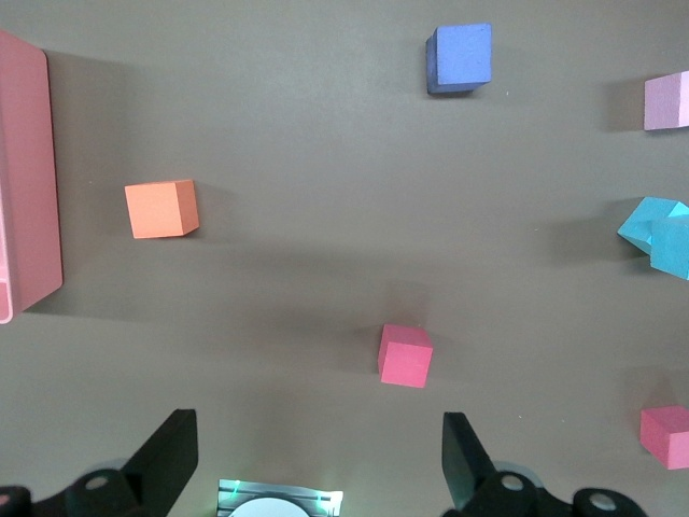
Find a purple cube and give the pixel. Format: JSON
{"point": [460, 56]}
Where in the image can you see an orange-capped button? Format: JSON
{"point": null}
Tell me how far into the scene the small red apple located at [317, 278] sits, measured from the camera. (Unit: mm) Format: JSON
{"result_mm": null}
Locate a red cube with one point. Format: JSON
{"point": [406, 357]}
